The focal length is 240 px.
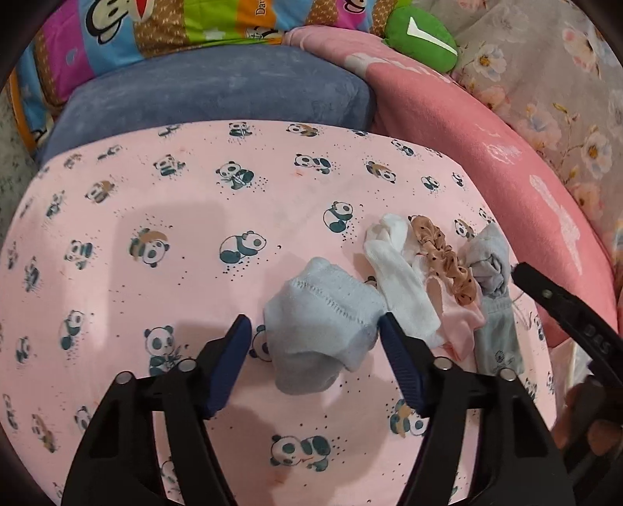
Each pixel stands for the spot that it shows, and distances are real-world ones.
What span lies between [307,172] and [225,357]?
0.172m

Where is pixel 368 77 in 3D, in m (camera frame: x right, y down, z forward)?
(0.120, -0.419, 0.442)

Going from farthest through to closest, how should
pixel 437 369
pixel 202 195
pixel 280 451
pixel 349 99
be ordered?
pixel 349 99 → pixel 202 195 → pixel 280 451 → pixel 437 369

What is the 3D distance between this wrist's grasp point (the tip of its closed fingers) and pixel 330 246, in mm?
60

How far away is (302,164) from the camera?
0.695ft

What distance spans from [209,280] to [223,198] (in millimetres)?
68

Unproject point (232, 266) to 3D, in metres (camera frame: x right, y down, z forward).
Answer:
(-0.054, 0.008, 0.148)

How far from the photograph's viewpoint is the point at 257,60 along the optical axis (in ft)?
1.364

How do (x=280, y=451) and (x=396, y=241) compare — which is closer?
(x=280, y=451)

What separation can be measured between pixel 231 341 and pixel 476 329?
7.26 inches

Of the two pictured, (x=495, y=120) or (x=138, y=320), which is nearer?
(x=138, y=320)

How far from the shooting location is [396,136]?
466mm

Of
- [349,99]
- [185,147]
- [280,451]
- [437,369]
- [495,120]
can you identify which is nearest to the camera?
[437,369]

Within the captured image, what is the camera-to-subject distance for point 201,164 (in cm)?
18.7

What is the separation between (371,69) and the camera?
427 millimetres

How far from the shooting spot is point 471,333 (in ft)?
0.488

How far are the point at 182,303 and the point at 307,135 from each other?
0.691 feet

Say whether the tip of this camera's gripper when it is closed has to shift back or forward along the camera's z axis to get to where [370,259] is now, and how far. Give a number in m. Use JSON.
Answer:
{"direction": "forward", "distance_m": 0.023}

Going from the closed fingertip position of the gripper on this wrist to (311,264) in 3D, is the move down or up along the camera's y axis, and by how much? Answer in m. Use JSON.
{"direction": "up", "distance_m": 0.030}

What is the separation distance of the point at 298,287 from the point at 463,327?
0.405 feet

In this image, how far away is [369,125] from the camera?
532 mm

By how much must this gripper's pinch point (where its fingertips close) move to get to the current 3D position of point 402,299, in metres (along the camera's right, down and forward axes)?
(0.052, -0.008, 0.006)

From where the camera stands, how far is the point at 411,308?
5.27 inches

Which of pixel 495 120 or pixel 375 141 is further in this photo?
pixel 495 120

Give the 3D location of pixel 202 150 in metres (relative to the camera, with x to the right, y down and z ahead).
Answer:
(-0.110, -0.100, 0.196)

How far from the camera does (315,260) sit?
0.131 m

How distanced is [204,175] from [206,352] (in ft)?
0.512
